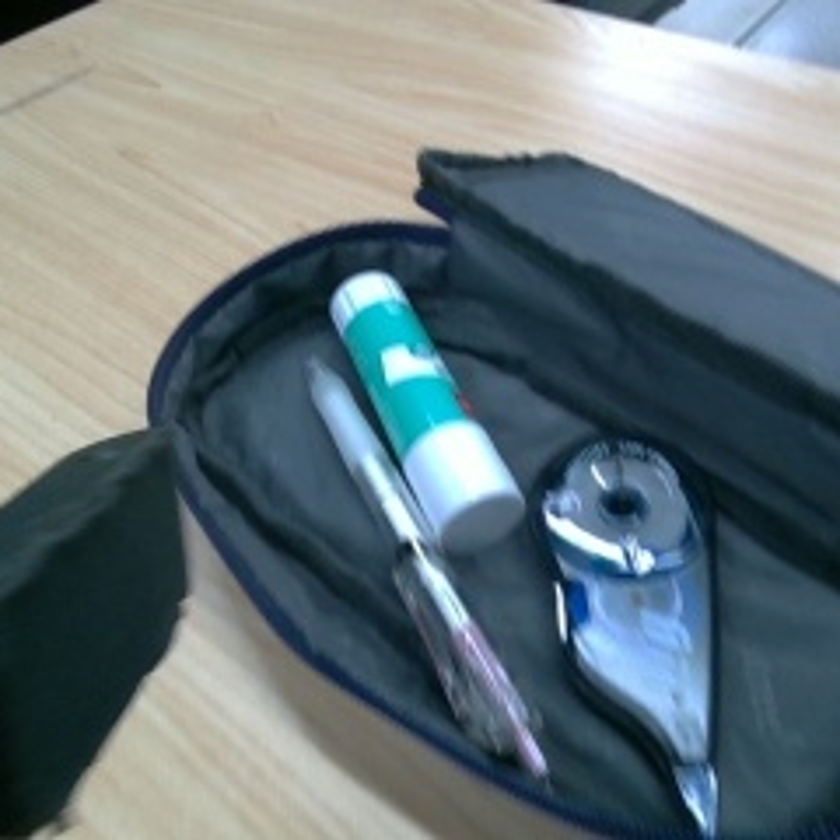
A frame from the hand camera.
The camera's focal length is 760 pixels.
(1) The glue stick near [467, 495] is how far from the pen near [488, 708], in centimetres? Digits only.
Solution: 5.1
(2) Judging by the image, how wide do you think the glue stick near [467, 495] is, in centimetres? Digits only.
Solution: 2.2
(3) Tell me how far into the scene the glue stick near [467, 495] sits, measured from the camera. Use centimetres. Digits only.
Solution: 19.3
